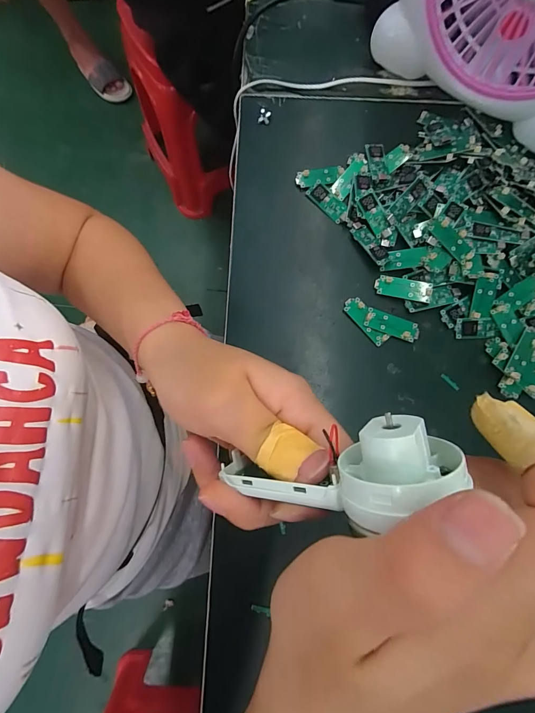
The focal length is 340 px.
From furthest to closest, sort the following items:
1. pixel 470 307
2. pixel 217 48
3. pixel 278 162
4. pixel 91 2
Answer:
1. pixel 91 2
2. pixel 217 48
3. pixel 278 162
4. pixel 470 307

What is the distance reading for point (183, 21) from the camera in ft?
2.032

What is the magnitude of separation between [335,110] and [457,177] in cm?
16.0

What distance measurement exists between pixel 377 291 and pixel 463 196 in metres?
0.122

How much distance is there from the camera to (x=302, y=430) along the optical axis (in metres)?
0.140

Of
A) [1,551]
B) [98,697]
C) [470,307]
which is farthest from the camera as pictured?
[98,697]

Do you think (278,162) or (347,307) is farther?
(278,162)

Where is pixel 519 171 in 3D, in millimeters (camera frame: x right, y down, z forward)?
(241, -177, 313)

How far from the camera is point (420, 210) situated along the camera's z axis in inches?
12.57

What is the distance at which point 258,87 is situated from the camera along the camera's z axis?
0.368 metres

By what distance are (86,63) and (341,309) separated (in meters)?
1.551

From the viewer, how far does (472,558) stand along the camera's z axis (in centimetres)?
7.5

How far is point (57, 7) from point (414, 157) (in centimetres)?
152.5

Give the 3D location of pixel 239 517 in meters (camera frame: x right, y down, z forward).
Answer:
(-0.011, 0.064, 0.138)

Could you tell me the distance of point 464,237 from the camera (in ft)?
1.018

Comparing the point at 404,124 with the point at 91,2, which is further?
the point at 91,2

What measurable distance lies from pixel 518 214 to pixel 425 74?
190mm

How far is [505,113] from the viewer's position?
33.1 centimetres

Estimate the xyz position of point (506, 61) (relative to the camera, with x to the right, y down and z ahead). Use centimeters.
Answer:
(25.5, -31.5, 34.6)

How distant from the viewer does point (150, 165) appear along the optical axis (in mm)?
1272

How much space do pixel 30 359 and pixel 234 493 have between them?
0.120 m

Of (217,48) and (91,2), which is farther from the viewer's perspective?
(91,2)

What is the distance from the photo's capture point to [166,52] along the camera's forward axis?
0.692 m
